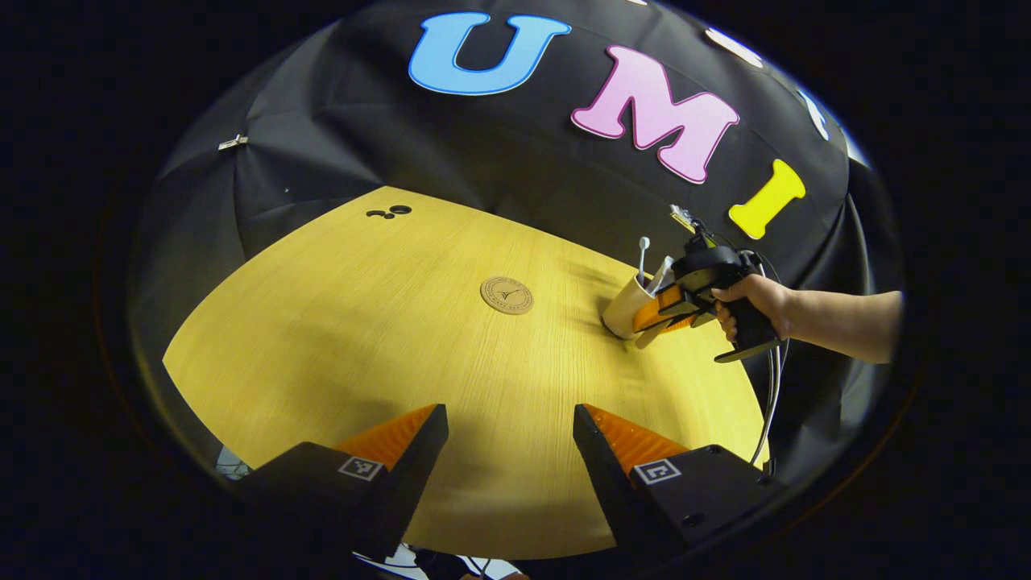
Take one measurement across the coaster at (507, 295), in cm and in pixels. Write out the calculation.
True size ≈ 9.0 cm
Opposite edges: (483, 283), (531, 307)
Apparent size = sqrt((531 - 483)^2 + (307 - 283)^2) = 54 px
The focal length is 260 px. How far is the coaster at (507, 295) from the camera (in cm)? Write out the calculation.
Depth = focal length * true size / apparent size = 260 * 9.0 / 54 = 43.3 cm
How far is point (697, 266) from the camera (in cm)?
24.9
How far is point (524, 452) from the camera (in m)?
0.224
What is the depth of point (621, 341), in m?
0.423
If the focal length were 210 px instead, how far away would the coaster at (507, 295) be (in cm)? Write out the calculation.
Depth = focal length * true size / apparent size = 210 * 9.0 / 54 = 35.0 cm
